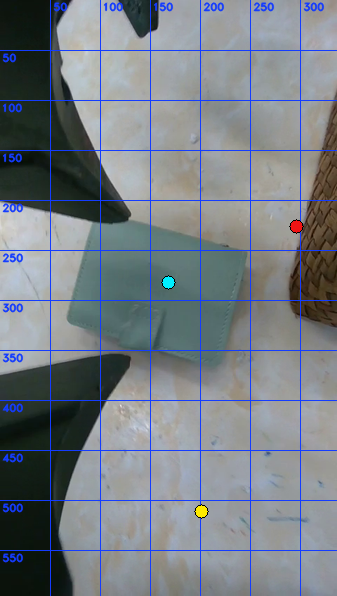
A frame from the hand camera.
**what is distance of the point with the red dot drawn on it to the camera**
217 millimeters

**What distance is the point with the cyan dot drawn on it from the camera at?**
195 millimeters

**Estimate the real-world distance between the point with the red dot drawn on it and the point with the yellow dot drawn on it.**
202 millimeters

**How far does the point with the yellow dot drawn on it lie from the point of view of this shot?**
191 millimeters

